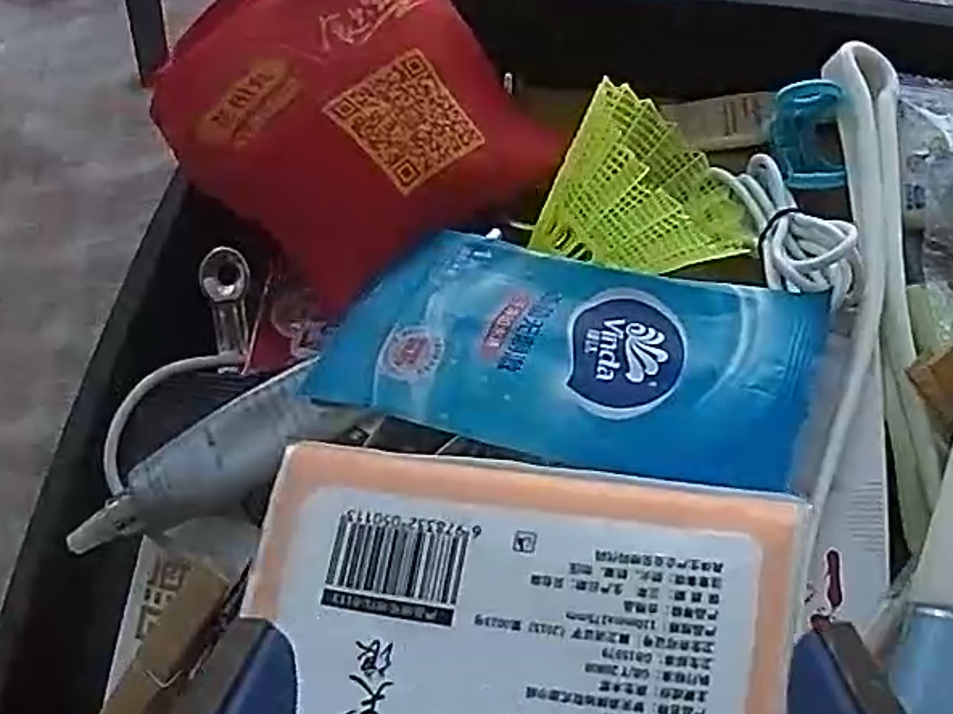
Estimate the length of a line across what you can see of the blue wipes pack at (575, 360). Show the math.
Physical size ≈ 12.0 cm
Edges: (342, 321), (810, 400)
Size in the image = √((810 - 342)² + (400 - 321)²) = 475 px
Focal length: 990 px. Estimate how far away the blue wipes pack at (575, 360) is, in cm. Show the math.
Distance = focal length · physical size / size in the image = 990 · 12.0 / 475 = 25.0 cm
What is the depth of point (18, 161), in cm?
39.6
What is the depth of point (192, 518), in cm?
24.4
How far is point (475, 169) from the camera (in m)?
0.280
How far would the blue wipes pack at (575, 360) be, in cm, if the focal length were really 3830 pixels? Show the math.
Distance = focal length · physical size / size in the image = 3830 · 12.0 / 475 = 96.8 cm
